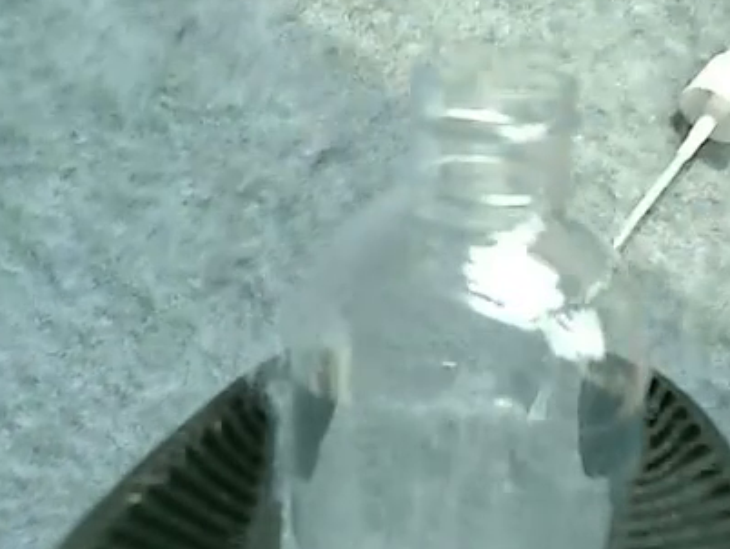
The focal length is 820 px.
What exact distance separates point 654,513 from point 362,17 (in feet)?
0.616

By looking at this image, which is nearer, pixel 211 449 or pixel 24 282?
pixel 211 449

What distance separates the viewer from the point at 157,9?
0.797 feet

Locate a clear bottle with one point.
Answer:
(465,328)

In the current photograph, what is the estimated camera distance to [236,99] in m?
0.241

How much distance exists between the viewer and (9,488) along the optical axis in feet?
0.726

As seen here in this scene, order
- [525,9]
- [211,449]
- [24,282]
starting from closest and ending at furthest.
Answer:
[211,449] < [24,282] < [525,9]

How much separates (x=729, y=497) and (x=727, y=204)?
0.174 metres

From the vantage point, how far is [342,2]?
0.247m

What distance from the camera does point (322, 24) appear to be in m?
0.246

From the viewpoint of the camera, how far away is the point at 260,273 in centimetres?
23.3

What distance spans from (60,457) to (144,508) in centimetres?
14.4

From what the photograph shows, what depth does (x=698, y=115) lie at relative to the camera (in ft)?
0.790

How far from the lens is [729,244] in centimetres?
24.2

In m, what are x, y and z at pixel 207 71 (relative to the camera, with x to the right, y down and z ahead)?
(-0.046, -0.060, 0.241)

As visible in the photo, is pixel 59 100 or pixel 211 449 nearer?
pixel 211 449

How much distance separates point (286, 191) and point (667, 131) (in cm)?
11.9

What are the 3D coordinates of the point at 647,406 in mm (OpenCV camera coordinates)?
(38, 18, 108)
